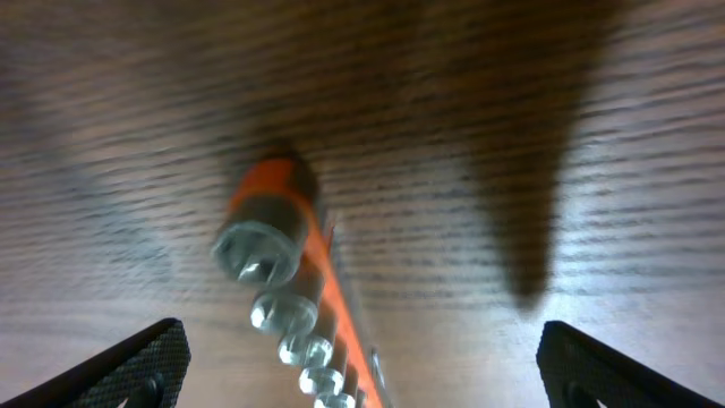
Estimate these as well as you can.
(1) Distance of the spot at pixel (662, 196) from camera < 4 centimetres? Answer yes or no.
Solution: no
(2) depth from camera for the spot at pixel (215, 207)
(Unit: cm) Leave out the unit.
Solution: 8.8
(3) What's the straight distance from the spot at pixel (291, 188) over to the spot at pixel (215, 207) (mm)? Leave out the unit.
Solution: 27
